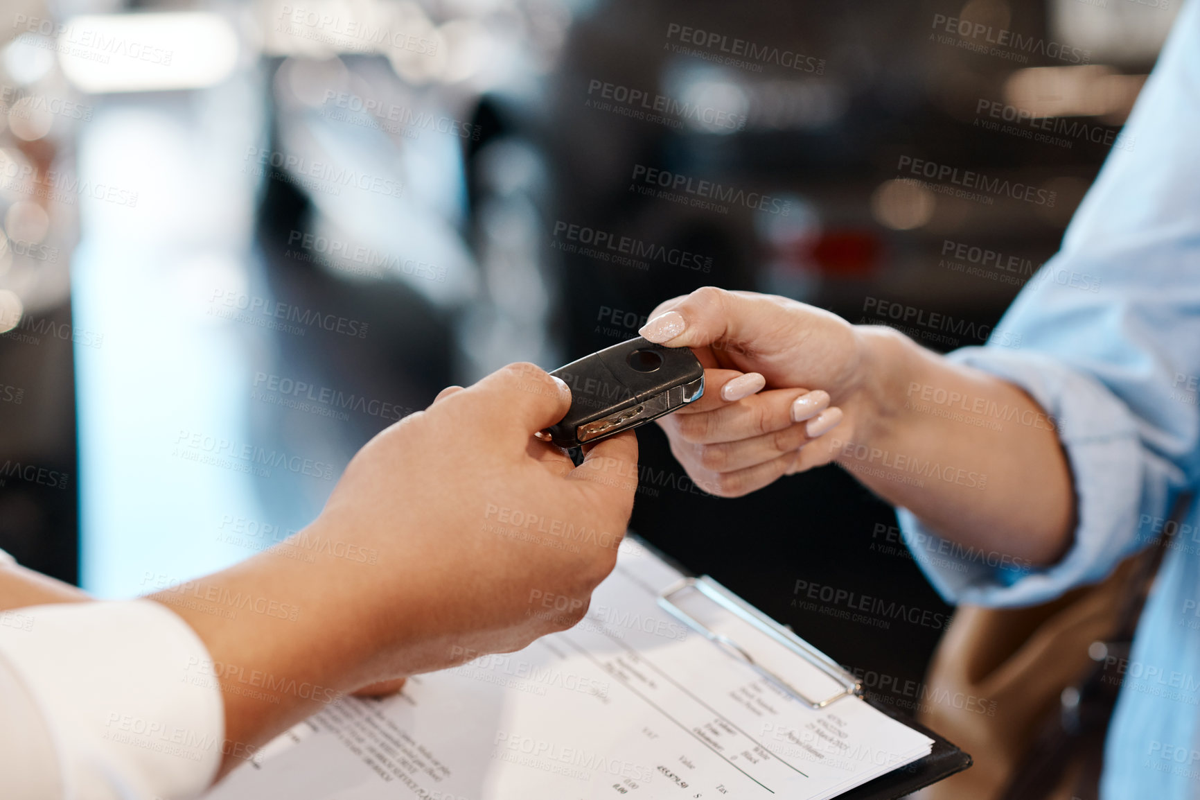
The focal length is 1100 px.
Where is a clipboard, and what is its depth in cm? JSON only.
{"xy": [822, 662], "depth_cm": 53.2}
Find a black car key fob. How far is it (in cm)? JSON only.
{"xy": [625, 389], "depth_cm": 52.0}
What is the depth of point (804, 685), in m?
0.52
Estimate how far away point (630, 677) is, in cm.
52.9
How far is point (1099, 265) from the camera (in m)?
0.67
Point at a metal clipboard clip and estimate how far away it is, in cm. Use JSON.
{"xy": [765, 629], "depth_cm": 55.5}
